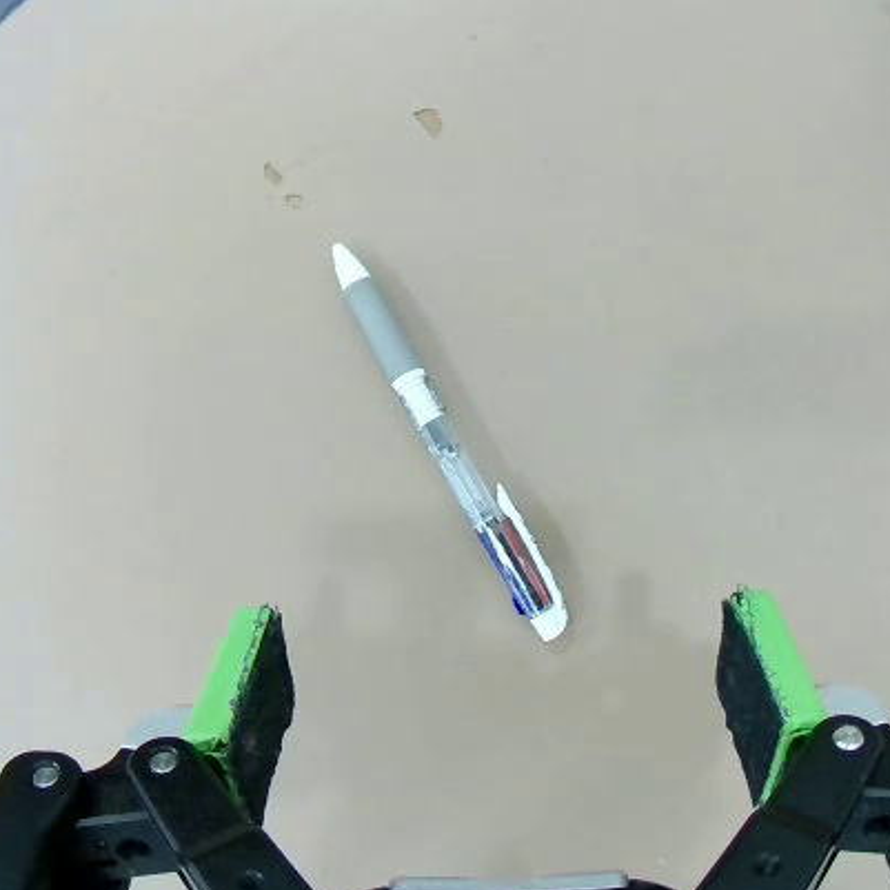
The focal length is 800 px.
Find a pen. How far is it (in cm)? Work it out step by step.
Location: (493, 516)
Edges: (339, 244), (559, 633)
Span in the image = √((559 − 339)² + (633 − 244)²) = 447 px
Actual span ≈ 13.9 cm
Distance = focal length × actual span / span in the image = 800 × 13.9 / 447 = 24.9 cm
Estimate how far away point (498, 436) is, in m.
0.247
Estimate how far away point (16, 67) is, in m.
0.294
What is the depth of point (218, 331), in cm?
26.4
